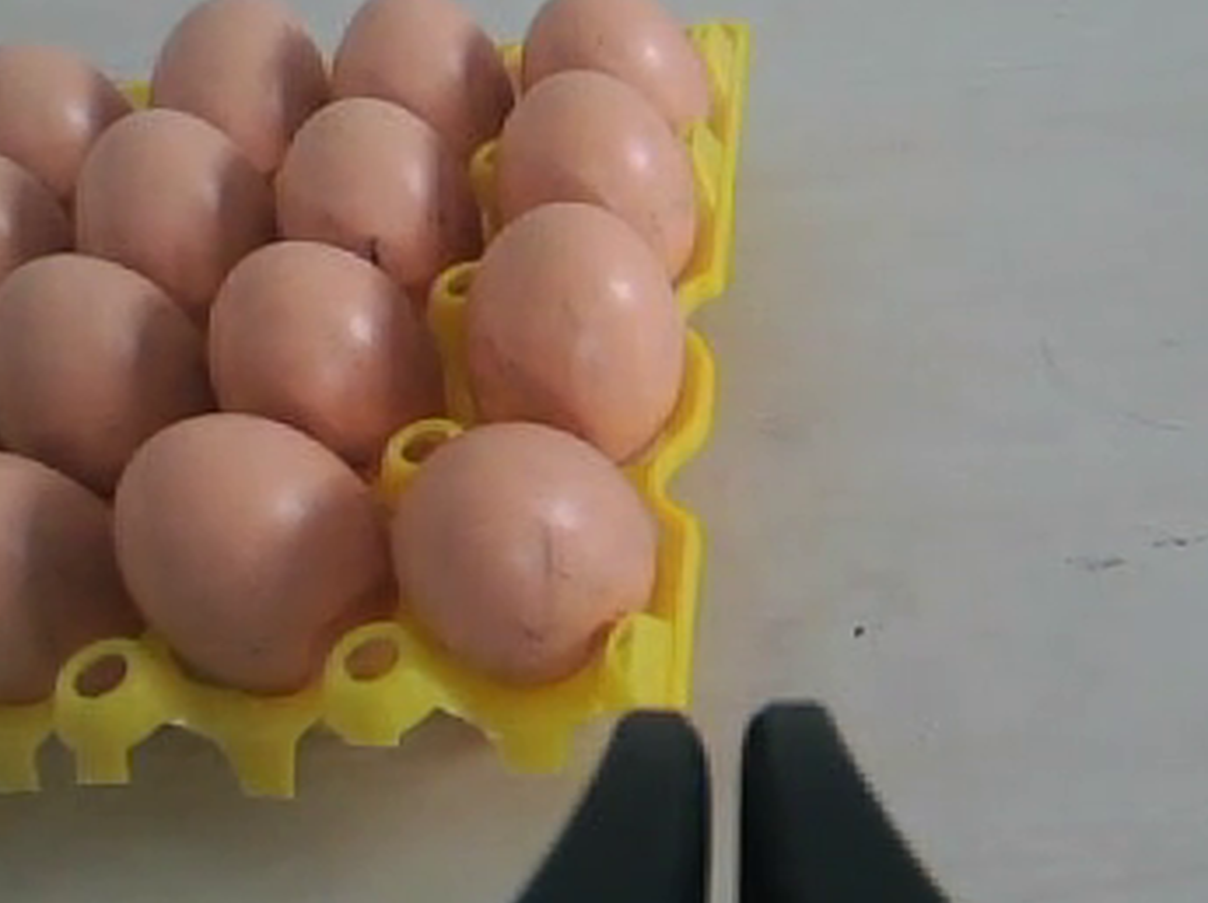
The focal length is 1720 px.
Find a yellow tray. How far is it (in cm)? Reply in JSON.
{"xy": [124, 691], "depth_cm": 29.2}
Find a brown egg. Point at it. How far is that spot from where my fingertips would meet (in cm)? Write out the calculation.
Where the fingertips would meet: pixel (729, 824), depth ≈ 12.0 cm
Brown egg: pixel (257, 558), depth ≈ 29.2 cm
Forward = object depth − fingertip depth = 29.2 − 12.0 = 17.2 cm
Right of the fingertips ≈ -8.0 cm
Down from the fingertips ≈ 0.1 cm
Distance = √(forward² + right² + down²) = √(17.2² + (-8.0)² + 0.1²) = 19.0 cm
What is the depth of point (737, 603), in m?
0.343
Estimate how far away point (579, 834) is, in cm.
9.7
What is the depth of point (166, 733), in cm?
33.9
